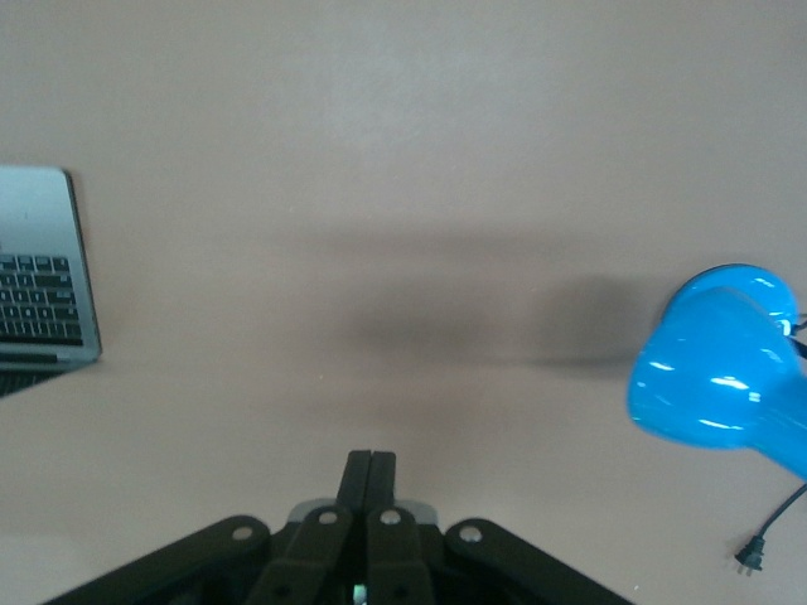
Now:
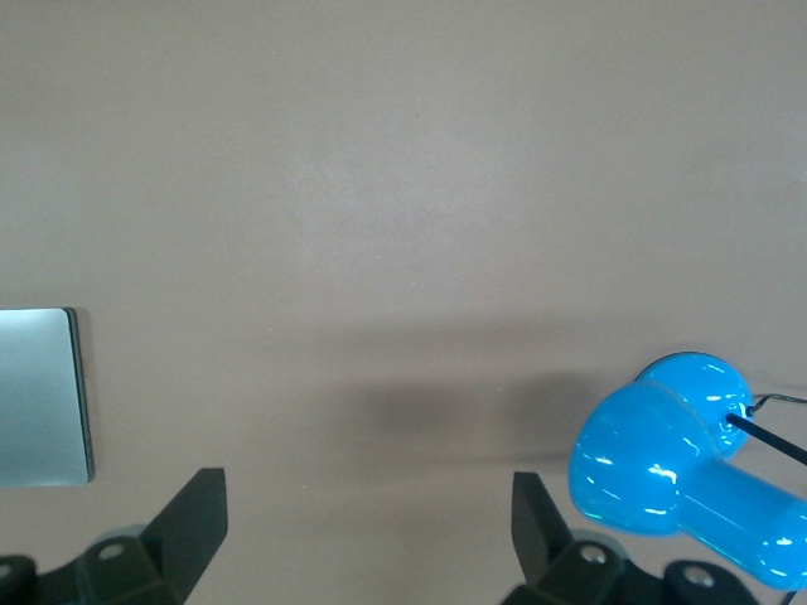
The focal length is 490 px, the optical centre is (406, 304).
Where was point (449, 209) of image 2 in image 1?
[502, 82]
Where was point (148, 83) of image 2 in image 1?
out of view
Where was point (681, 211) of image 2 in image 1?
[767, 103]
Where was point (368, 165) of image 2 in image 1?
[413, 20]
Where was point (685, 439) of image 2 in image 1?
[768, 353]
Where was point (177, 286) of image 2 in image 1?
[186, 153]
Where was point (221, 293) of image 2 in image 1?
[236, 164]
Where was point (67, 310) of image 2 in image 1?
[65, 172]
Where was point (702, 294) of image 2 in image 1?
[769, 202]
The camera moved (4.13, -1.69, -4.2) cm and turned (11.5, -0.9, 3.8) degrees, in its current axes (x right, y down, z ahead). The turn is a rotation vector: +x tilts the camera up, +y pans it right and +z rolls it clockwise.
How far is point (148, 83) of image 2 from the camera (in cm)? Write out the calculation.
In image 1: out of view, so can't triangulate
Estimated depth: about 53.0 cm
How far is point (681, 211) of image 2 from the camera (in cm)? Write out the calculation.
In image 1: (767, 103)
Lens distortion: small
Without the rotation = (767, 103) rotated by (-11.5, 0.9, -3.8) degrees = (745, 187)
Disparity in x = 745 - 681 = 64 px
Pixels from centre = 745 - 406 = 339 px
Depth = (focal length * move right - pixels from centre * move ahead) / disparity = (490 * 4.13 - 339 * (-4.2)) / 64 = (2023.7 - (-1423.8)) / 64 = 3447.5 / 64 = 53.9 cm
